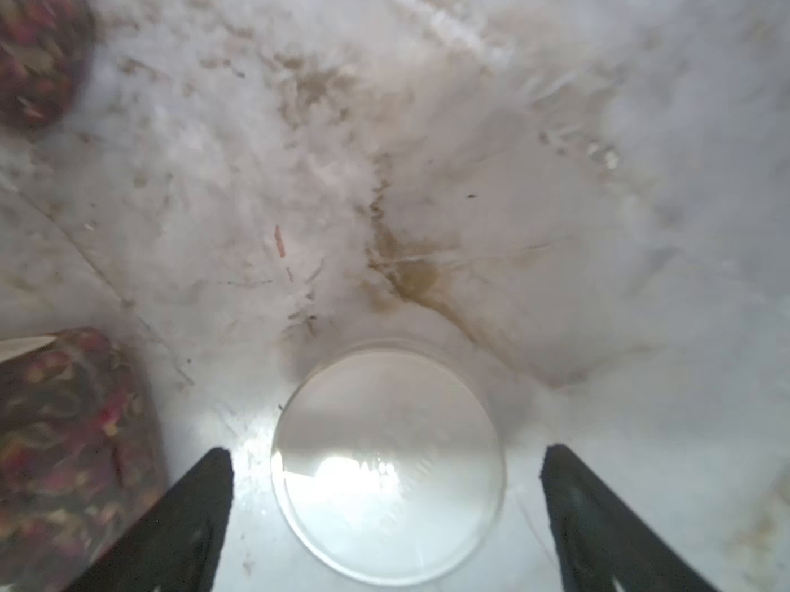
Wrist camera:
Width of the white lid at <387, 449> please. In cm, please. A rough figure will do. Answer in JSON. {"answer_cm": 6}
